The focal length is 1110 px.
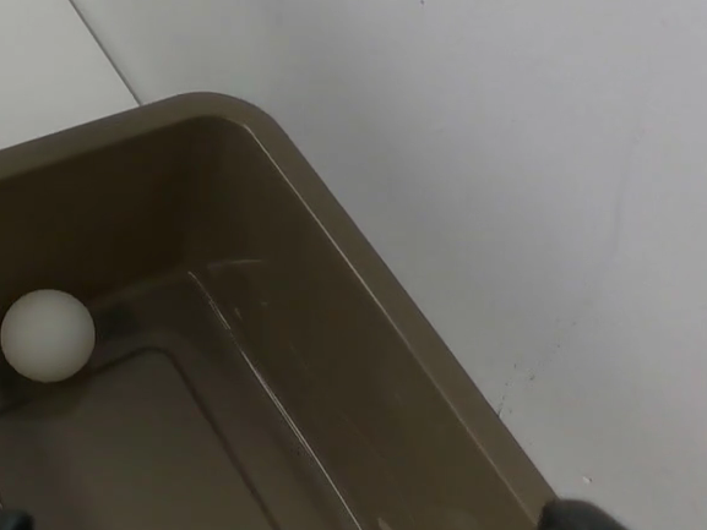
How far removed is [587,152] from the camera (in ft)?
1.10

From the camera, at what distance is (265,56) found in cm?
47.2

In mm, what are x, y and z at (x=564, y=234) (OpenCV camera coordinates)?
(66, -10, 359)

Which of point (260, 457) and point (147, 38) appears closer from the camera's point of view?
point (260, 457)

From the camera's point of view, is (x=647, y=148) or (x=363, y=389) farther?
(x=363, y=389)

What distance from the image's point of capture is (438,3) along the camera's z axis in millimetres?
367

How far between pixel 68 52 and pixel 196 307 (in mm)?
176

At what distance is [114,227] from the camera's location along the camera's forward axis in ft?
1.60

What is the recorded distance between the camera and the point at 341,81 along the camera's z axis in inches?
16.92

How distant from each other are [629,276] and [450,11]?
0.10m

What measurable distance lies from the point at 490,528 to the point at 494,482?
0.066 feet

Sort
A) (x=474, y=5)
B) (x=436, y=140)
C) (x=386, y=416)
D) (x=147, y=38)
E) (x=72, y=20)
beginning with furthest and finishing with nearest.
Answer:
(x=72, y=20) → (x=147, y=38) → (x=386, y=416) → (x=436, y=140) → (x=474, y=5)

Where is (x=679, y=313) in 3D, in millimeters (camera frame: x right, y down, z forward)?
(93, 14, 331)

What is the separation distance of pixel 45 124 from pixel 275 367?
182mm

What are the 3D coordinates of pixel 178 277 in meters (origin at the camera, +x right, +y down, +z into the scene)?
(-0.084, 0.006, 0.530)

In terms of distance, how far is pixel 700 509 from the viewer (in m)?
0.35

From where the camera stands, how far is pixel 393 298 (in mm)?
440

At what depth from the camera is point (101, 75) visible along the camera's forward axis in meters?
0.59

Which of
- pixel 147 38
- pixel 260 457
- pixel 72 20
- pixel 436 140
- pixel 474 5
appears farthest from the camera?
pixel 72 20

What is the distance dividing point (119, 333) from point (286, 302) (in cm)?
8.2

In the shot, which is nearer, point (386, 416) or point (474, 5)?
point (474, 5)

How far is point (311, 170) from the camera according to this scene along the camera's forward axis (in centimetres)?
46.9

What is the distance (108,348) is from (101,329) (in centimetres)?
1.0
